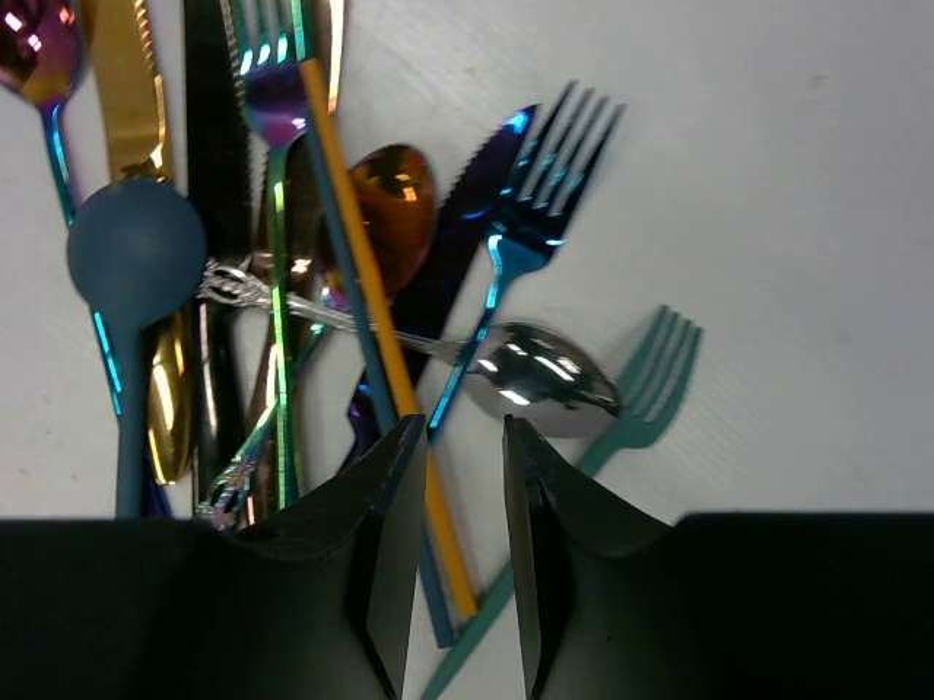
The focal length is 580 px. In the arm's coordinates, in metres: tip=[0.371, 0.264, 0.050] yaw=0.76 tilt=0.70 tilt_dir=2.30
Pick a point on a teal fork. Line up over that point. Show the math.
Teal fork: pixel (657, 372)
Going straight down, the gripper lands at: (460, 389)
Gap right in the picture ≈ 0.066 m
Gap up in the picture ≈ 0.005 m
Picture right, in the arm's axes = (cos(yaw), sin(yaw)) = (cos(0.76), sin(0.76)) = (0.725, 0.689)
Picture up, in the arm's axes = (-sin(yaw), cos(yaw)) = (-0.689, 0.725)
Move = gap right · picture right + gap up · picture up = 0.066 · (0.725, 0.689) + 0.005 · (-0.689, 0.725) = (0.044, 0.049) m
New position = tip + move = (0.371, 0.264) + (0.044, 0.049) = (0.415, 0.313) m
Distance to move = √(0.044² + 0.049²) = 0.066 m
Lined up to begin with (within 0.02 m)? 0.066 ≥ 0.02, so no
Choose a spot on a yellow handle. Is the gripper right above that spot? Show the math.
Yellow handle: pixel (365, 292)
Going straight down, the gripper lands at: (460, 389)
Gap right in the picture ≈ -0.029 m
Gap up in the picture ≈ 0.033 m
Picture right, in the arm's axes = (cos(yaw), sin(yaw)) = (cos(0.76), sin(0.76)) = (0.725, 0.689)
Picture up, in the arm's axes = (-sin(yaw), cos(yaw)) = (-0.689, 0.725)
Move = gap right · picture right + gap up · picture up = -0.029 · (0.725, 0.689) + 0.033 · (-0.689, 0.725) = (-0.044, 0.004) m
New position = tip + move = (0.371, 0.264) + (-0.044, 0.004) = (0.327, 0.268) m
Distance to move = √((-0.044)² + 0.004²) = 0.044 m
Lined up (within 0.02 m)? 0.044 ≥ 0.02, so no
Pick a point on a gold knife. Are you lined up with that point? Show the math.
Gold knife: pixel (129, 88)
Going straight down, the gripper lands at: (460, 389)
Gap right in the picture ≈ -0.101 m
Gap up in the picture ≈ 0.096 m
Picture right, in the arm's axes = (cos(yaw), sin(yaw)) = (cos(0.76), sin(0.76)) = (0.725, 0.689)
Picture up, in the arm's axes = (-sin(yaw), cos(yaw)) = (-0.689, 0.725)
Move = gap right · picture right + gap up · picture up = -0.101 · (0.725, 0.689) + 0.096 · (-0.689, 0.725) = (-0.139, 0.000) m
New position = tip + move = (0.371, 0.264) + (-0.139, 0.000) = (0.232, 0.264) m
Distance to move = √((-0.139)² + 0.000²) = 0.139 m
Lined up (within 0.02 m)? 0.139 ≥ 0.02, so no
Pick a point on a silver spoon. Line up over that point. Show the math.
Silver spoon: pixel (540, 379)
Going straight down, the gripper lands at: (460, 389)
Gap right in the picture ≈ 0.025 m
Gap up in the picture ≈ 0.006 m
Picture right, in the arm's axes = (cos(yaw), sin(yaw)) = (cos(0.76), sin(0.76)) = (0.725, 0.689)
Picture up, in the arm's axes = (-sin(yaw), cos(yaw)) = (-0.689, 0.725)
Move = gap right · picture right + gap up · picture up = 0.025 · (0.725, 0.689) + 0.006 · (-0.689, 0.725) = (0.014, 0.022) m
New position = tip + move = (0.371, 0.264) + (0.014, 0.022) = (0.385, 0.286) m
Distance to move = √(0.014² + 0.022²) = 0.026 m
Lined up to begin with (within 0.02 m)? 0.026 ≥ 0.02, so no
